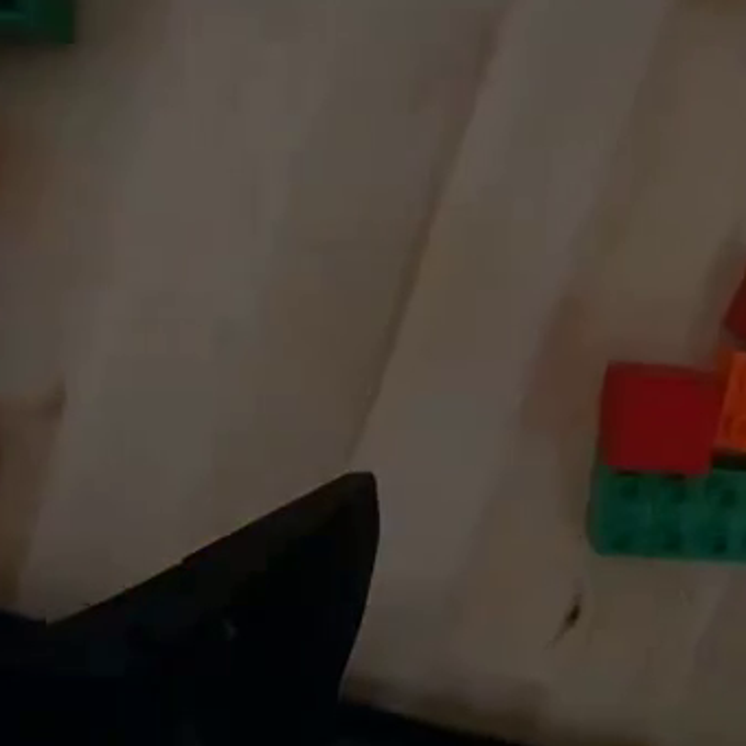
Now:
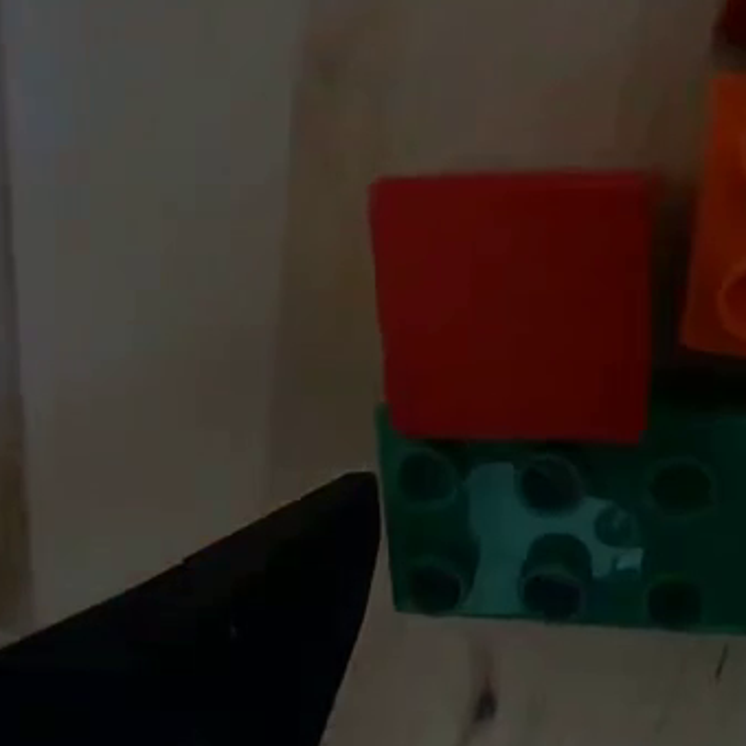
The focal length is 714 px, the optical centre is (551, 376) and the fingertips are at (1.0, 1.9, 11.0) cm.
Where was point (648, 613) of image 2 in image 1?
[710, 550]
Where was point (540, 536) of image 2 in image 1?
[674, 518]
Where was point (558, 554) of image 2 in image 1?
[679, 526]
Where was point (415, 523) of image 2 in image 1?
[625, 512]
